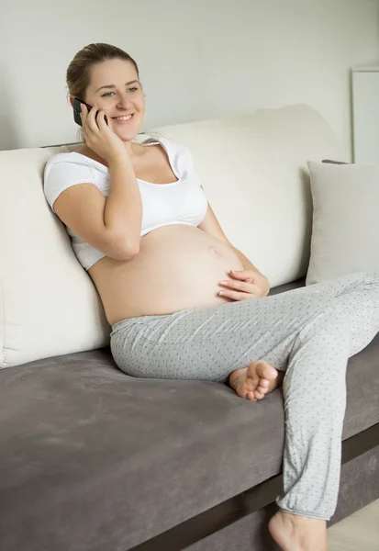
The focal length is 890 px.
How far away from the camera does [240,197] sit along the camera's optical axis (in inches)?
104

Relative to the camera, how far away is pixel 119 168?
6.86ft

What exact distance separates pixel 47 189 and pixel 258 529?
923mm

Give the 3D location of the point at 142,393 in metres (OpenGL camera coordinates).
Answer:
(-0.10, -0.24, -1.83)

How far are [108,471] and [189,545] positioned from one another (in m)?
0.26

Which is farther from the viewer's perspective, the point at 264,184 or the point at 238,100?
the point at 238,100

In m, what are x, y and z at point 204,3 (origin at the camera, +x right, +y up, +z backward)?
(0.06, 1.04, -3.40)

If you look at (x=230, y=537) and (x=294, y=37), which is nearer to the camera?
(x=230, y=537)

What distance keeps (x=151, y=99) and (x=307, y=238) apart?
85 cm

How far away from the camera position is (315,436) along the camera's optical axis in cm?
171

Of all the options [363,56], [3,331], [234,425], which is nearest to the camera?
[234,425]

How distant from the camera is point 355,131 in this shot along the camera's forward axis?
420cm

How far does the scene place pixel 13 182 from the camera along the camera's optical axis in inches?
83.3

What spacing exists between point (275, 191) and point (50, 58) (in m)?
0.84

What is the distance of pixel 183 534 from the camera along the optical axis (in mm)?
1617

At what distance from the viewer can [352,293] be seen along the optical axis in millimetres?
2010

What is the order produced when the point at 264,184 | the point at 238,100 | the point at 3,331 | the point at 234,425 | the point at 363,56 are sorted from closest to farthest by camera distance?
the point at 234,425 → the point at 3,331 → the point at 264,184 → the point at 238,100 → the point at 363,56

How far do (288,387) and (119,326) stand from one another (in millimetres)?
485

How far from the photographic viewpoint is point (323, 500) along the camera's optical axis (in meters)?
1.69

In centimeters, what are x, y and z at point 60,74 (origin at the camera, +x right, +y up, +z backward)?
(-42, 65, -288)

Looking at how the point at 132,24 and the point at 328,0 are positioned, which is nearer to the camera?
the point at 132,24

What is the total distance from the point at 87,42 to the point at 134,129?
0.81 m

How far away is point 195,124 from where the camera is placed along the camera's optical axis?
8.79 feet
